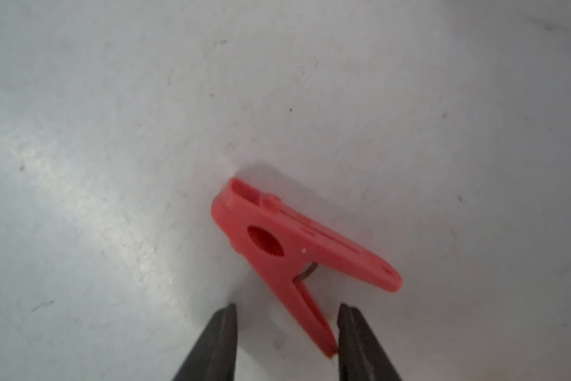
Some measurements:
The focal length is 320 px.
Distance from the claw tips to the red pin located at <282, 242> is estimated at 0.030 metres.
